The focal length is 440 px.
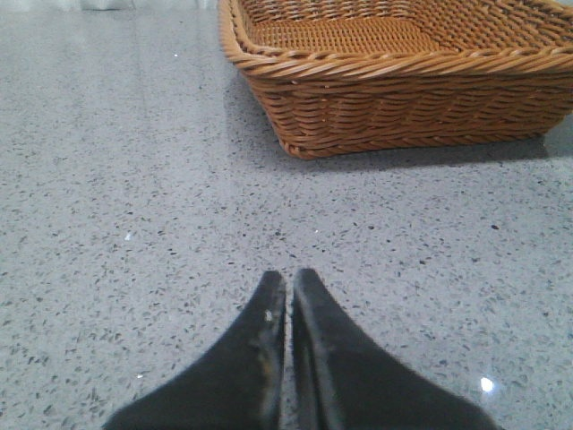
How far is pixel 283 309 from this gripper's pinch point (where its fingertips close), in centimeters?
2.7

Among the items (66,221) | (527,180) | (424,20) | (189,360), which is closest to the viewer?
(189,360)

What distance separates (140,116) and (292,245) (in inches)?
6.71

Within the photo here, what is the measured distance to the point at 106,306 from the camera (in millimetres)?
172

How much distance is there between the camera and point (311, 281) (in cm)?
10.4

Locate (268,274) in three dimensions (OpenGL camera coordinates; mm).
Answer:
(-5, -19, -110)

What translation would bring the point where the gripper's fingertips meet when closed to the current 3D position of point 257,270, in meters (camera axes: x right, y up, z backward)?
(-0.012, 0.001, -0.072)

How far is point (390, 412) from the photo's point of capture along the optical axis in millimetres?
53

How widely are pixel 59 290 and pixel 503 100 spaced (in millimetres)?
231

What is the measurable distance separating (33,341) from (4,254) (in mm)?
56

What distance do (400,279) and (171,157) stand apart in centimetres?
15.3

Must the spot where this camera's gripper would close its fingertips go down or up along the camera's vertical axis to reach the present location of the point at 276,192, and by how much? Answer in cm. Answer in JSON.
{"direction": "up", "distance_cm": 3.6}

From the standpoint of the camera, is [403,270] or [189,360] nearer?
[189,360]

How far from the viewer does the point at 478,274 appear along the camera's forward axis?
188 millimetres

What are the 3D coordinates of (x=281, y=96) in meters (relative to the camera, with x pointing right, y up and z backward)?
(-0.003, 0.050, -0.221)

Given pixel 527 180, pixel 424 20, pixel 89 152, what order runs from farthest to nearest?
pixel 424 20 → pixel 89 152 → pixel 527 180

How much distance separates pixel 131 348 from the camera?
0.515ft

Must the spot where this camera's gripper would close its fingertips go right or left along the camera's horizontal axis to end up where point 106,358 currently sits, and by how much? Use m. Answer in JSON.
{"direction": "left", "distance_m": 0.062}

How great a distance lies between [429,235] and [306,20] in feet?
1.15

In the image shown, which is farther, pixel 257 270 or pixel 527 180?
pixel 527 180

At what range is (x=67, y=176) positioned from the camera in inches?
9.71

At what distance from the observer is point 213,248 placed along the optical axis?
20.0cm

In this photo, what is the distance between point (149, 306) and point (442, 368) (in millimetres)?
110

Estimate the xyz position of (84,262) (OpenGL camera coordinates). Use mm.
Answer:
(-87, -28, -191)

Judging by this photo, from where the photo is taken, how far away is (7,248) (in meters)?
0.20

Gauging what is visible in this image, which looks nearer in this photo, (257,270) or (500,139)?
(257,270)

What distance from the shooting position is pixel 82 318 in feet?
0.55
